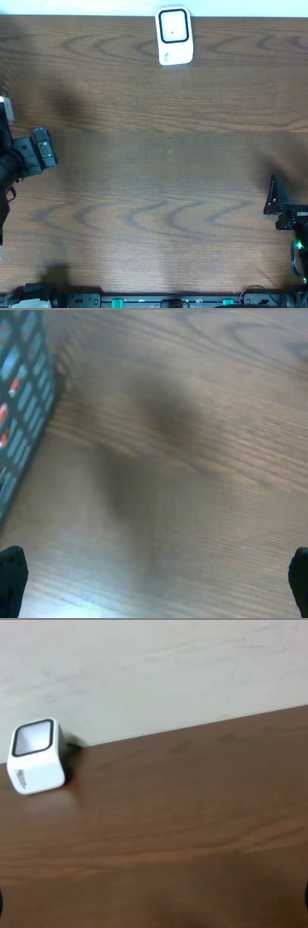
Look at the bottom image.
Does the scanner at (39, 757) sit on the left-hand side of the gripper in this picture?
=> yep
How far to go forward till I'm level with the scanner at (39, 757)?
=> 14.9 inches
